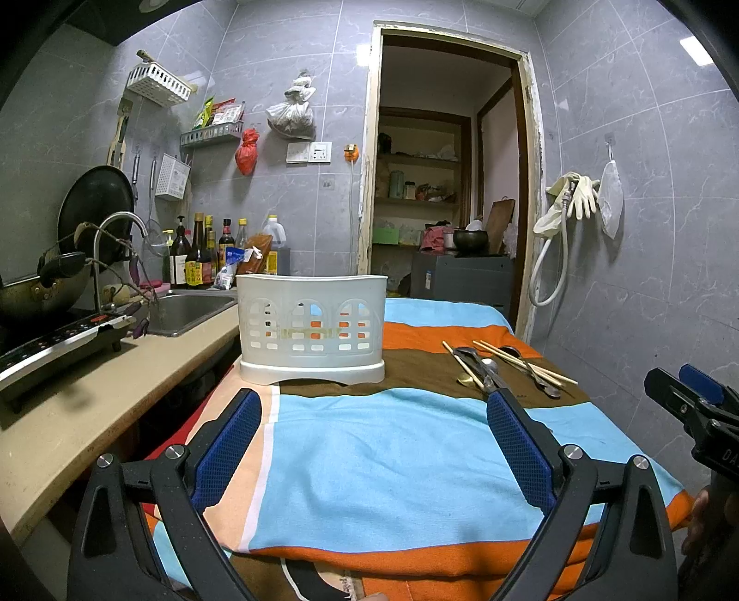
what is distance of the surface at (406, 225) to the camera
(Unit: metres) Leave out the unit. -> 2.30
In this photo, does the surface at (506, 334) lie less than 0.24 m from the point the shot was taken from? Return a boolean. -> false
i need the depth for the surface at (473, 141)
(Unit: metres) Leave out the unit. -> 1.97
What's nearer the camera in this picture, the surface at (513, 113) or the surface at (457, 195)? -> surface at (513, 113)
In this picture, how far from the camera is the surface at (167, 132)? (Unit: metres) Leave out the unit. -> 0.70
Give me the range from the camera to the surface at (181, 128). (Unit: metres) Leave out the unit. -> 0.77
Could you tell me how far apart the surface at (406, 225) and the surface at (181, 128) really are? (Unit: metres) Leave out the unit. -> 1.86
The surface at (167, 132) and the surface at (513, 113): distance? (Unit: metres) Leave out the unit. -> 1.85
